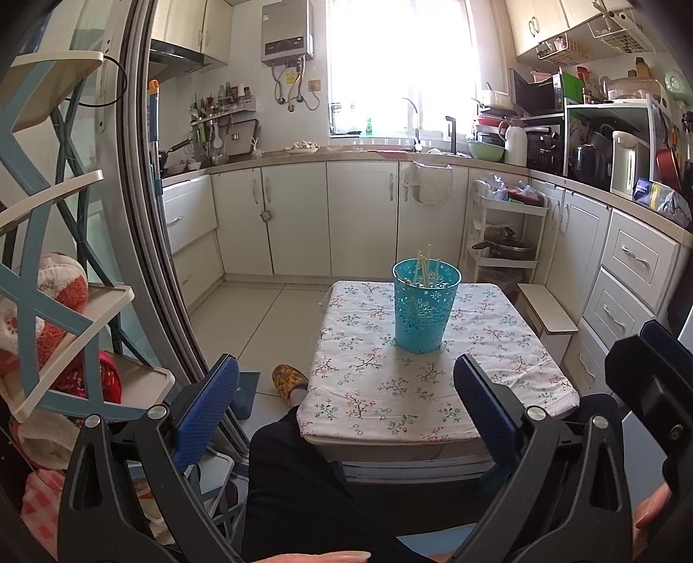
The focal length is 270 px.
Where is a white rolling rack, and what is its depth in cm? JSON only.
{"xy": [503, 234], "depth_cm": 120.3}
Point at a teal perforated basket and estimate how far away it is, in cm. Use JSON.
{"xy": [425, 305], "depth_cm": 44.9}
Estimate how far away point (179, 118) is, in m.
1.49
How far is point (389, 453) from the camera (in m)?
0.35
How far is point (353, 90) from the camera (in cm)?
154.3
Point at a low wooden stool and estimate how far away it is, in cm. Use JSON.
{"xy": [548, 314], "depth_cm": 84.2}
